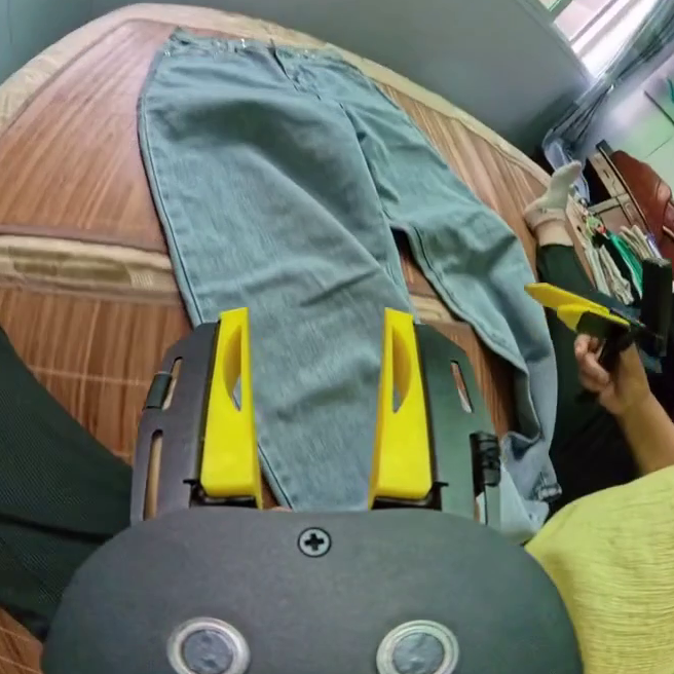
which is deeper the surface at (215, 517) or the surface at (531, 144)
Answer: the surface at (531, 144)
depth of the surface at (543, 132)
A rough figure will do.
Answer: 1.5 metres
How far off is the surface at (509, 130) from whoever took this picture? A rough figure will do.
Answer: 1.5 metres
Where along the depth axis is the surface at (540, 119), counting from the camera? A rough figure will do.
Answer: 1.4 metres
